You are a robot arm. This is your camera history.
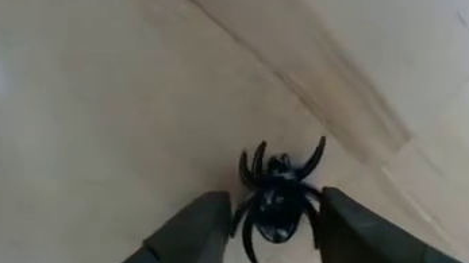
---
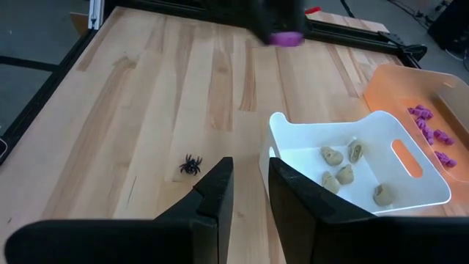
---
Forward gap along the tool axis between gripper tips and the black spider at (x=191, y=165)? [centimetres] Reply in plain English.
Around 18.8 cm to go.
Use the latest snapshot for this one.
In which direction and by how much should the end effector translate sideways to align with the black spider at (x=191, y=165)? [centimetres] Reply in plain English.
6.7 cm left to line up with the black spider at (x=191, y=165).
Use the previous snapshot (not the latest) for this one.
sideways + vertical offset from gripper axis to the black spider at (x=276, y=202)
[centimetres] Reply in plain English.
You'd go 0.1 cm left and 0.4 cm up.
